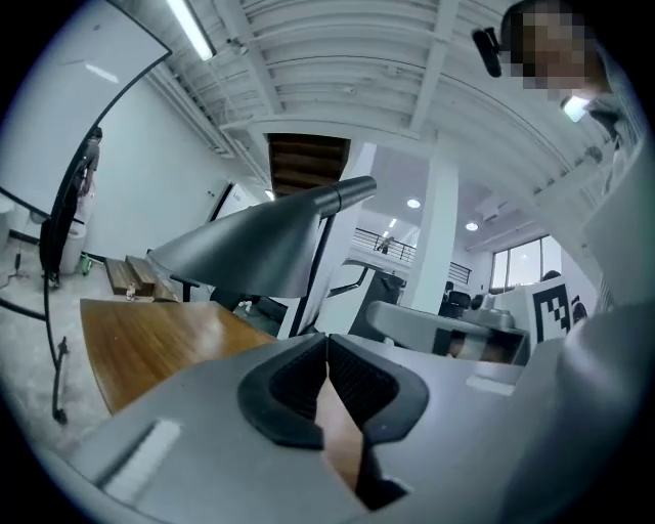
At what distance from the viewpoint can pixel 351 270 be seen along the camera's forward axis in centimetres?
159.2

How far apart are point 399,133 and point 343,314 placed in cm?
201.2

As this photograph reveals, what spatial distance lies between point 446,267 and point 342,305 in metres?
0.995

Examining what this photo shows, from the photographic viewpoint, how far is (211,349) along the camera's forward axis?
1.233 feet

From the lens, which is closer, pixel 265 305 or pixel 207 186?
pixel 265 305

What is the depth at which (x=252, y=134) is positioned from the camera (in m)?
1.910

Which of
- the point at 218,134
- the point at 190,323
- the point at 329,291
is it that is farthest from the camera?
the point at 218,134

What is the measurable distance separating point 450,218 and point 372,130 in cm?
125.1

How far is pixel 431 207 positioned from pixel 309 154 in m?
1.959

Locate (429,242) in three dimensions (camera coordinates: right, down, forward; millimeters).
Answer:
(762, -135, 1037)

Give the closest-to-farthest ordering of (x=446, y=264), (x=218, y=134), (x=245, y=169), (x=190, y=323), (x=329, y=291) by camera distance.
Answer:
(x=190, y=323)
(x=446, y=264)
(x=329, y=291)
(x=218, y=134)
(x=245, y=169)

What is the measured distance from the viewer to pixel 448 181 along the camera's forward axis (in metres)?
1.110

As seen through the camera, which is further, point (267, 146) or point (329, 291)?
point (267, 146)

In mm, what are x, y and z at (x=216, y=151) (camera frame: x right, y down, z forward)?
(-2298, -2233, 2388)

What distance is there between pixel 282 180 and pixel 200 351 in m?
2.883

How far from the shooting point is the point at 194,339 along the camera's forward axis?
0.372m

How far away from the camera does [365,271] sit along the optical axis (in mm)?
1547

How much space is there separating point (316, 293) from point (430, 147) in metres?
2.000

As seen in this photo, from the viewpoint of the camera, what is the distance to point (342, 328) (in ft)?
4.756

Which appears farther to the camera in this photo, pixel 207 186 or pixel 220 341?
pixel 207 186

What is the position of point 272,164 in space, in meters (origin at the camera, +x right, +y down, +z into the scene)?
(-0.962, -1.675, 2.365)

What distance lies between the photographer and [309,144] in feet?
6.319

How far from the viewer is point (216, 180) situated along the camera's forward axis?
2752 millimetres
